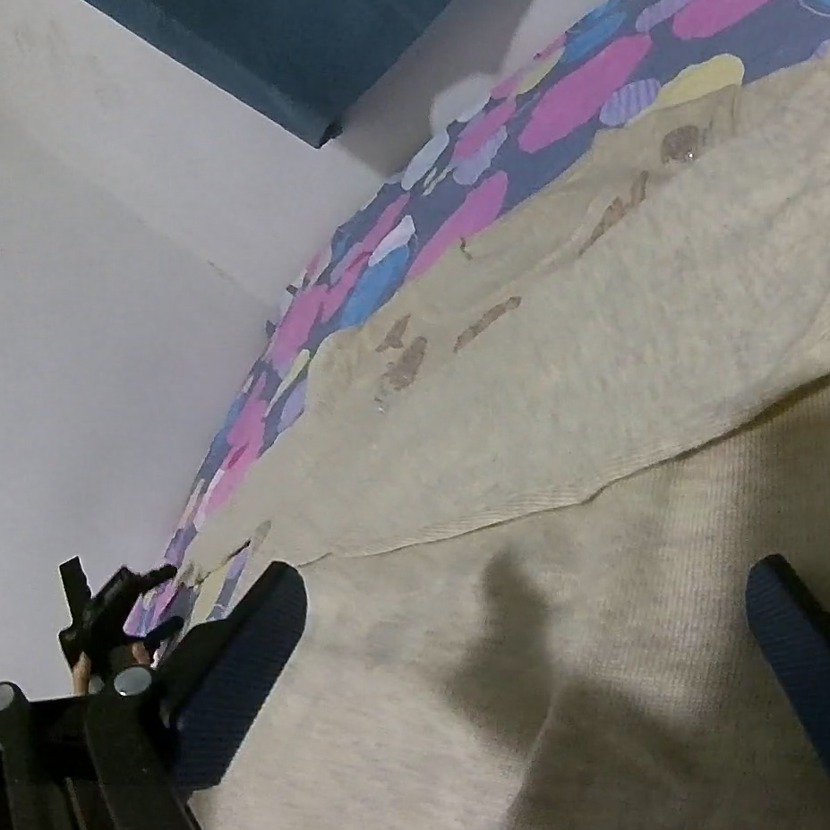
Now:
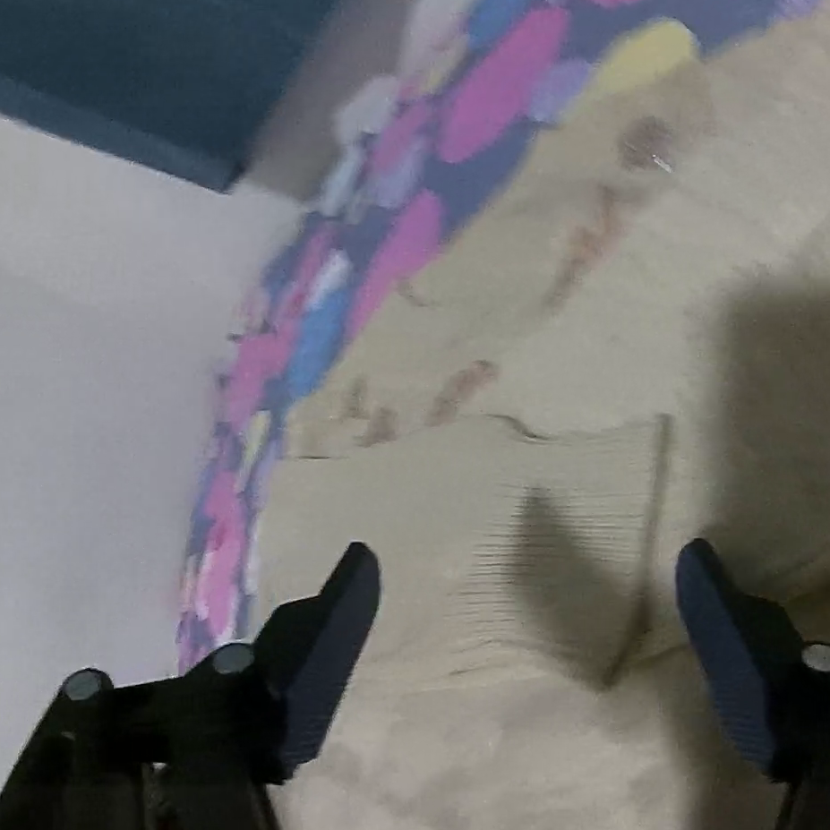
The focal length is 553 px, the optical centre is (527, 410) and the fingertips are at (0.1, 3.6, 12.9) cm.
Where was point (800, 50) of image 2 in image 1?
[813, 77]
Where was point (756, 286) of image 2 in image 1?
[732, 238]
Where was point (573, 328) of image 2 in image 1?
[590, 266]
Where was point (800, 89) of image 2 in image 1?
[802, 104]
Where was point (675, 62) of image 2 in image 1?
[723, 85]
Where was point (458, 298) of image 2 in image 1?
[504, 253]
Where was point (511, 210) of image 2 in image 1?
[566, 188]
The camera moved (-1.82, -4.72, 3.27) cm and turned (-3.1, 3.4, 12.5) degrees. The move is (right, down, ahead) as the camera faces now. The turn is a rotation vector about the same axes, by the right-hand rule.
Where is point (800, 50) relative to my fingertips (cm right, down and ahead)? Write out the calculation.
In image 1: (813, 77)
Lens distortion: too large to triangulate
Depth ~ 14.4 cm
Right of the camera ~ 9.5 cm
Down from the camera ~ -12.5 cm
Offset = (right, down, depth) - fingertips = (9.5, -12.5, 14.4) - (0.1, 3.6, 12.9) = (9.4, -16.1, 1.5) cm
Between the fingers? no
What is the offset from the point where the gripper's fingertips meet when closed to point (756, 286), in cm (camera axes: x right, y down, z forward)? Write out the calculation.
In image 1: (732, 238)
Lens distortion: too large to triangulate
Depth ~ 13.8 cm
Right of the camera ~ 6.2 cm
Down from the camera ~ -3.3 cm
Offset = (right, down, depth) - fingertips = (6.2, -3.3, 13.8) - (0.1, 3.6, 12.9) = (6.1, -6.9, 0.9) cm
Between the fingers? no
